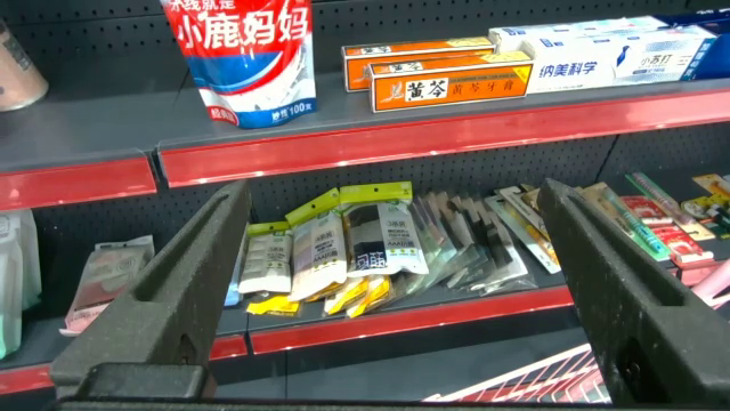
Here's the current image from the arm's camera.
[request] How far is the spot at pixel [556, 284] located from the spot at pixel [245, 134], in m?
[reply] Approximately 0.615 m.
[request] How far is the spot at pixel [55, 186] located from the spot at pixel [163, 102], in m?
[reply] Approximately 0.152 m.
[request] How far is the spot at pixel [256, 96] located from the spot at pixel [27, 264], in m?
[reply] Approximately 0.661 m.
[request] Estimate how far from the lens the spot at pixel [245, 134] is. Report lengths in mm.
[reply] About 397 mm from the camera.
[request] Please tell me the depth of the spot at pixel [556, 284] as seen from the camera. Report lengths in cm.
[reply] Approximately 70.1 cm.
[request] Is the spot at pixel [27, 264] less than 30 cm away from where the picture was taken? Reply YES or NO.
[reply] NO.
